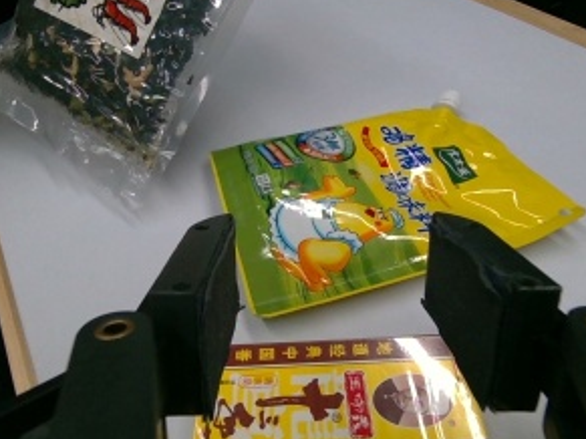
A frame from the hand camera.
[request] Work out how far the point at (286,123) is from the point at (508,13). Give it in centimeters. Round it. Just the number.
[reply] 31
[request] Range to the point at (200,53) (centimeters)? Round it. Just the number.
[reply] 28
[request] Is the small yellow packet located at (353,405) more distant from the camera than 30 cm? Reply YES or NO.
[reply] NO
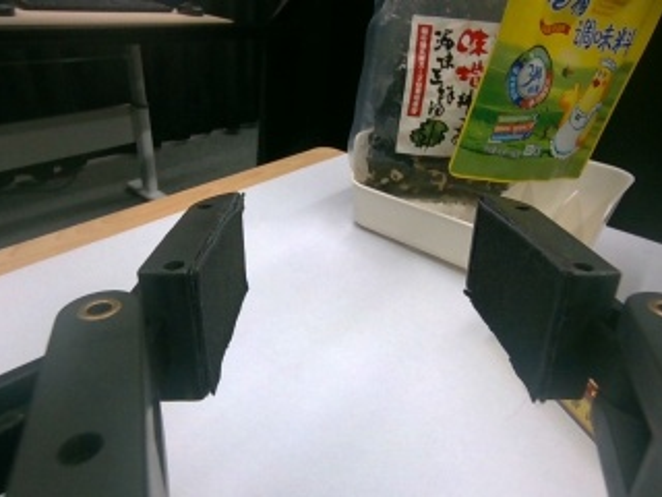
[request] Work out how far the tray located at (607,191) is from the point at (449,27). Give it in centimeters. Round it. Just the number.
[reply] 21
[request] Range to the tray located at (607,191) (centimeters)? Round it. Just the number.
[reply] 43
[request] Is the point at (11,183) more distant from the camera than 370 cm? Reply YES or NO.
[reply] NO
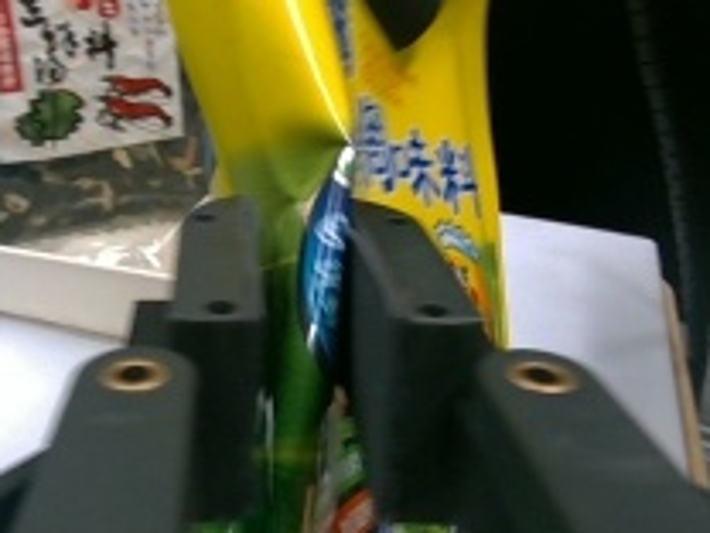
[request] Work out how far the point at (418,141) is from the glossy yellow drink pouch located at (257,42). Give it in centimeters. Round it. Just the number.
[reply] 9
[request] Range to the point at (69,264) (centimeters)? Round it. Just the number.
[reply] 34
[request] Is the point at (418,141) more distant from the camera than 30 cm? Reply YES or NO.
[reply] NO
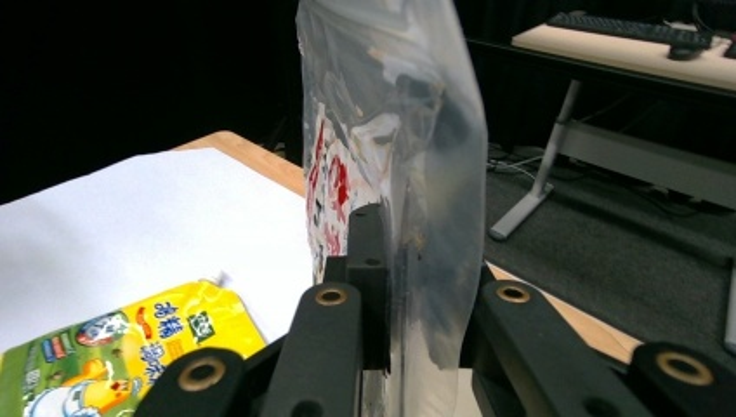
[request] Work out how far the pouch located at (122,348) is from the point at (294,112). Give it in centimeters. Round it. Just the number.
[reply] 145
[request] Range to the pouch located at (122,348) (centimeters)? Round it. Just the number.
[reply] 35
[request] Is the point at (223,101) more distant from the camera than 300 cm? Reply YES or NO.
[reply] NO
